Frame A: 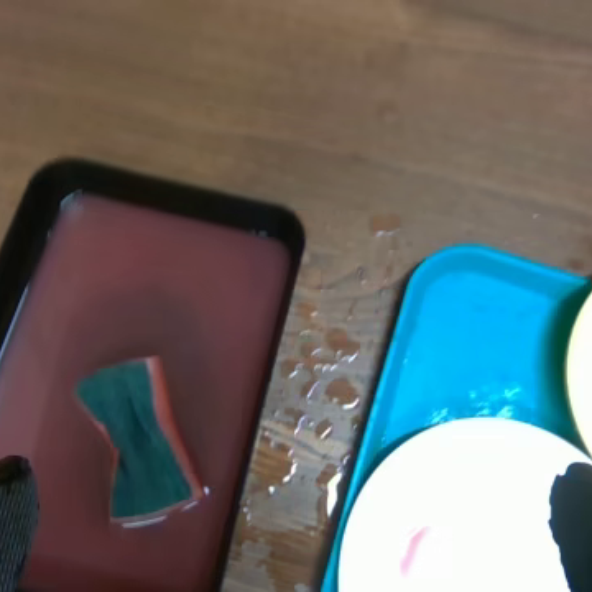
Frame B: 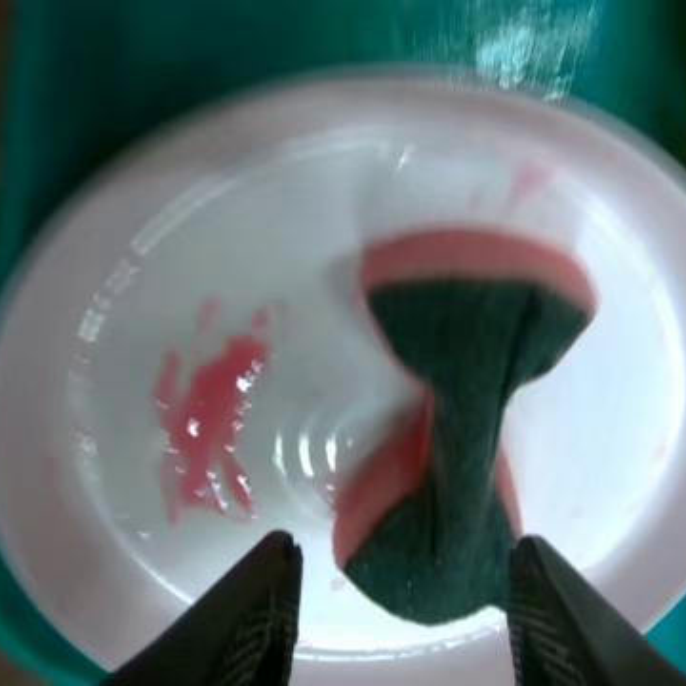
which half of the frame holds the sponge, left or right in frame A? Left
